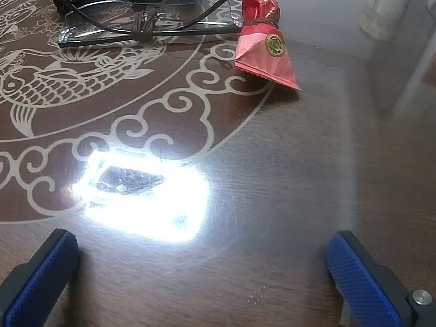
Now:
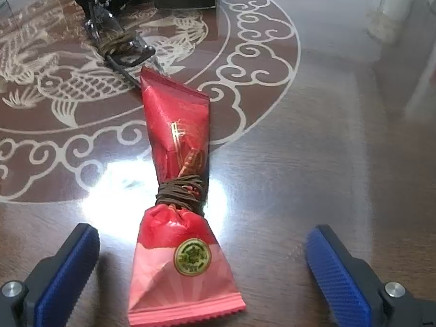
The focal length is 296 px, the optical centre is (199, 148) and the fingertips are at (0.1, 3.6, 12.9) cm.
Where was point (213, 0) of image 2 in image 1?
out of view
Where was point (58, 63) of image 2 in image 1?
[22, 62]
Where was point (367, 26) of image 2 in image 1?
[360, 23]
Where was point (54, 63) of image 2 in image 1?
[19, 61]
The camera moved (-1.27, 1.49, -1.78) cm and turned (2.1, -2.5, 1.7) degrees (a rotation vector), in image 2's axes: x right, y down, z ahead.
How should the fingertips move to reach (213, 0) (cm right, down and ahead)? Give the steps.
In image 1: out of view, so can't triangulate
Estimated depth: about 24.3 cm
Right of the camera: about 1.2 cm
Down from the camera: about -13.4 cm
From the fingertips = (right, down, depth) - fingertips = (1.2, -13.4, 24.3) - (0.1, 3.6, 12.9) = (1.1, -17.0, 11.4) cm
Between the fingers? no
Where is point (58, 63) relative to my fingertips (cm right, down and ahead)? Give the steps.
In image 1: (22, 62)
Lens distortion: too large to triangulate
Estimated depth: about 21.8 cm
Right of the camera: about -11.8 cm
Down from the camera: about -7.1 cm
From the fingertips = (right, down, depth) - fingertips = (-11.8, -7.1, 21.8) - (0.1, 3.6, 12.9) = (-11.9, -10.7, 8.9) cm
Between the fingers? no
